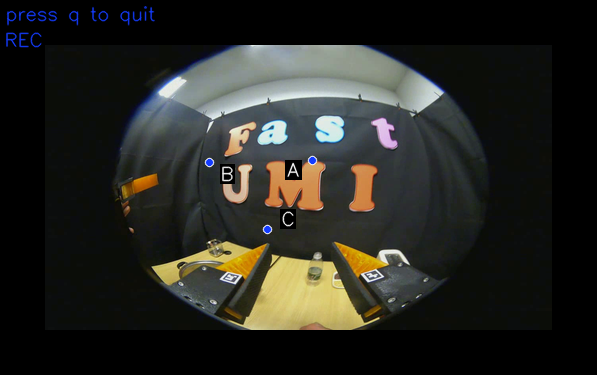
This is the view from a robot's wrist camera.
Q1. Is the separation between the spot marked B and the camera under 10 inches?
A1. nope

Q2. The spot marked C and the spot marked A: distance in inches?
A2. 21.4

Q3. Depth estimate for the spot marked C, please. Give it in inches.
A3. 29.4

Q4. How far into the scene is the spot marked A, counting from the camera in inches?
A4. 25.8

